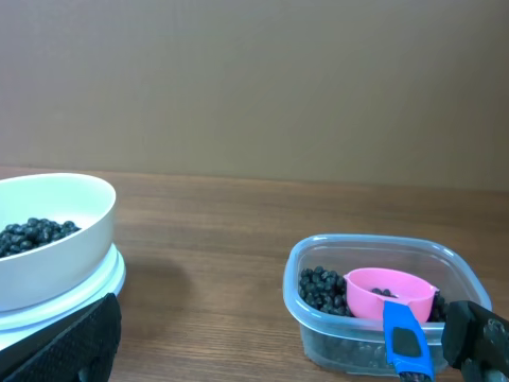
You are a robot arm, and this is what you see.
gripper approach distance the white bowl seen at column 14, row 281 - 13 cm
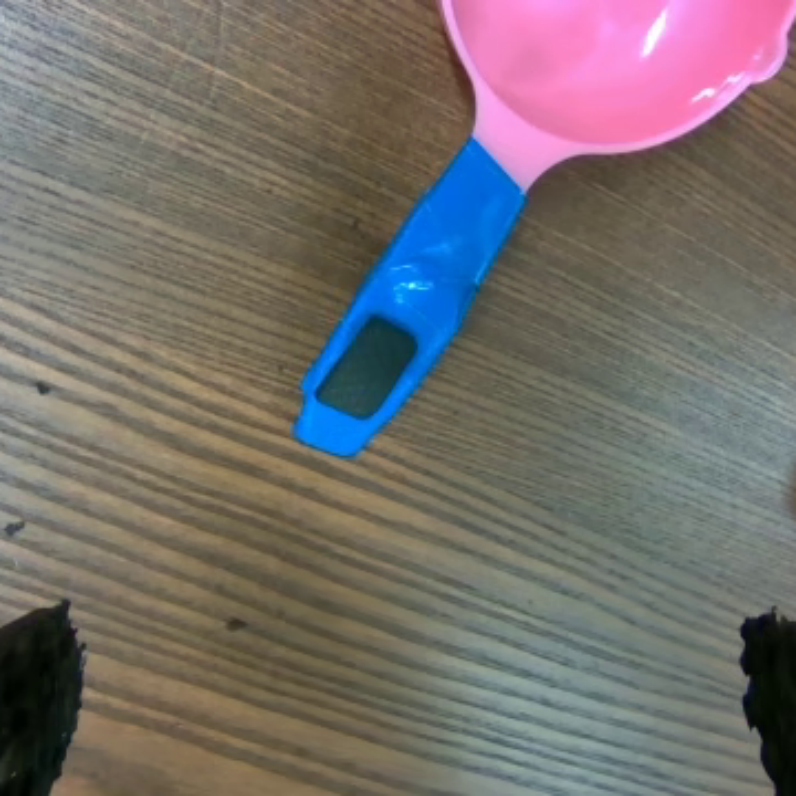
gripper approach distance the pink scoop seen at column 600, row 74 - 11 cm
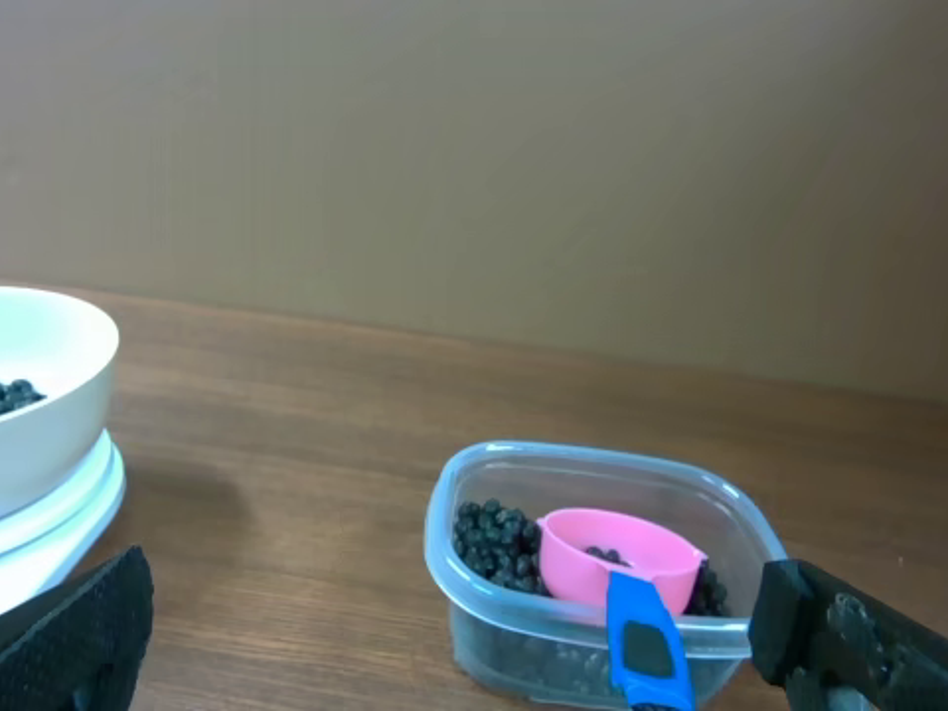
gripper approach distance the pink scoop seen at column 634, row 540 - 19 cm
